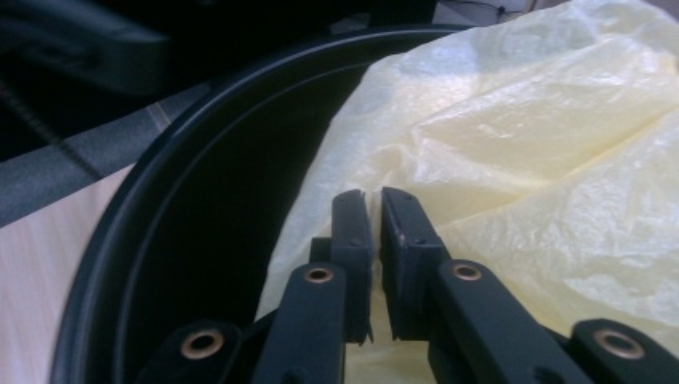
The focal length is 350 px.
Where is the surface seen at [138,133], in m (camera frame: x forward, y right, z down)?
(1.315, -0.760, -0.223)

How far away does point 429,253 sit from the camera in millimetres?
75

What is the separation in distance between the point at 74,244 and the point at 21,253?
6.1 centimetres

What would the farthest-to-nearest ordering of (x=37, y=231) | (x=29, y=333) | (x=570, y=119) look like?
(x=37, y=231), (x=29, y=333), (x=570, y=119)

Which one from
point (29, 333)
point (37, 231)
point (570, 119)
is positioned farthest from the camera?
point (37, 231)

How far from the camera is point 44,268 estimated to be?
0.404m

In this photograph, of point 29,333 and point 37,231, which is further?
point 37,231

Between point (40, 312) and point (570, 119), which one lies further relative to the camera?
point (40, 312)

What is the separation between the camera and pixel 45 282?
394 mm

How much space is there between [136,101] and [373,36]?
1395mm

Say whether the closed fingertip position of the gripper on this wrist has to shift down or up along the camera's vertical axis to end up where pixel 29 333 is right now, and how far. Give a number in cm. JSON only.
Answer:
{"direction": "down", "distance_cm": 14.2}

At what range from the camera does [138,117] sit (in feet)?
4.455

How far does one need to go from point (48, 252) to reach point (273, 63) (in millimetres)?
419

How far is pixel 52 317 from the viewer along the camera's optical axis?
37.1cm

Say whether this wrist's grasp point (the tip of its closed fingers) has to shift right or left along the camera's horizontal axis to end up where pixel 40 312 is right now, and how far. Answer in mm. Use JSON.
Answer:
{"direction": "left", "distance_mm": 332}

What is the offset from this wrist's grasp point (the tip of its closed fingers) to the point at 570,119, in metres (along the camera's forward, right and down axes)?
(0.017, 0.078, -0.034)

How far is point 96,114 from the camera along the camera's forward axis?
1260mm

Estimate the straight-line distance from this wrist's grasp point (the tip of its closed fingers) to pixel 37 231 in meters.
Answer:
0.502

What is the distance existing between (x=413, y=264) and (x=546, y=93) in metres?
0.097

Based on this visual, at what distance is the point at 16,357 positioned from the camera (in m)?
0.350

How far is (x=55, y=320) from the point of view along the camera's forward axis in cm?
36.9

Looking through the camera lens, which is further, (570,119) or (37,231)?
(37,231)

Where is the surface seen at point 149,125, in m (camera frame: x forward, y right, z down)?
(1.339, -0.731, -0.258)

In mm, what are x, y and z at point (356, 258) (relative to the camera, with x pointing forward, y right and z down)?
(77, 4, 15)

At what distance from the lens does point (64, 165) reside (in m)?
1.242
